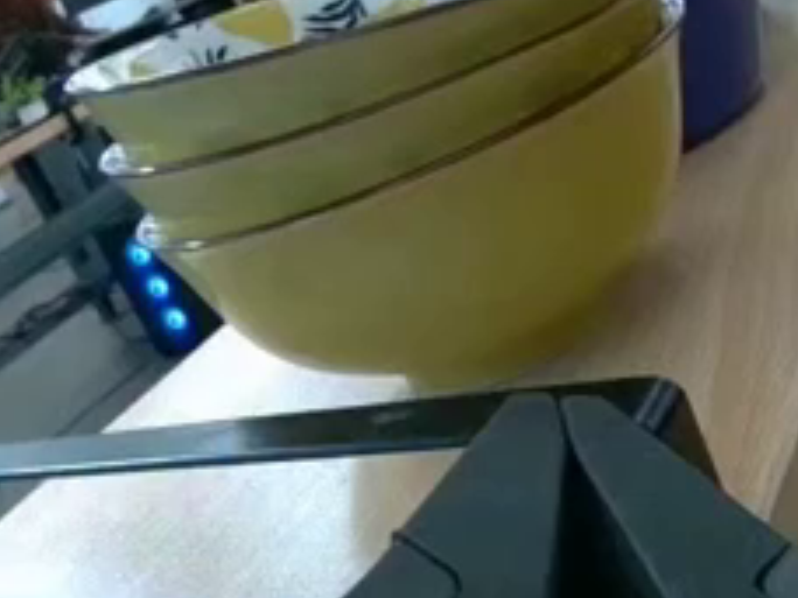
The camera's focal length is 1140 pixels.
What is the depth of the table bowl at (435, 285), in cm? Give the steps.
Actual size: about 9.0 cm
Opposite edges: (240, 330), (673, 169)
Size in the image = sqrt((673 - 240)^2 + (330 - 169)^2) = 462 px
Distance = focal length * actual size / size in the image = 1140 * 9.0 / 462 = 22.2 cm
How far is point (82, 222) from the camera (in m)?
3.637
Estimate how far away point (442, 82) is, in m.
0.186
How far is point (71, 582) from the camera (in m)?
0.217
